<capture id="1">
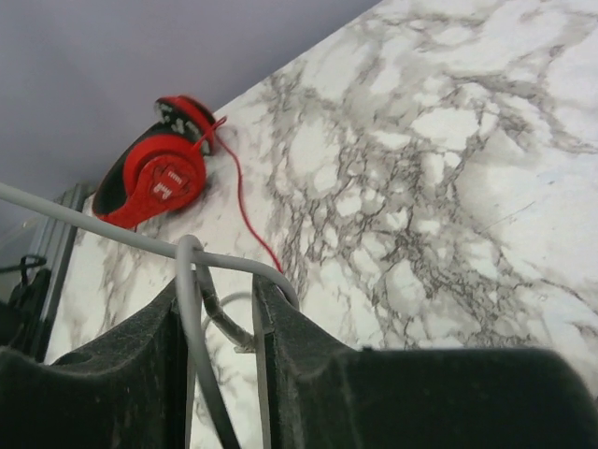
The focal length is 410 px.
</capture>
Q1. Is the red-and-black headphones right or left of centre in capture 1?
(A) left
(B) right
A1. (A) left

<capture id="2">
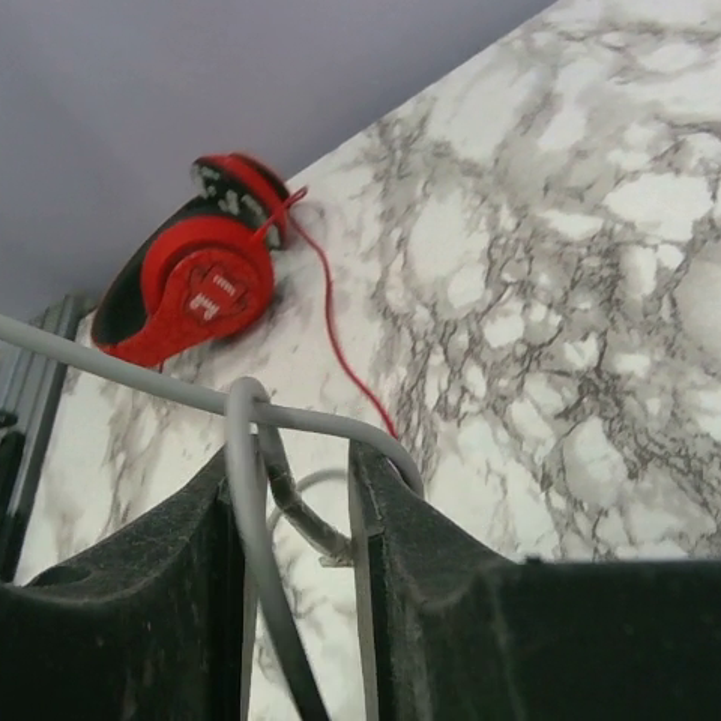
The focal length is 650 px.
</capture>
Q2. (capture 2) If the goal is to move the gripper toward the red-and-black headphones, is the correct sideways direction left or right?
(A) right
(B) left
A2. (B) left

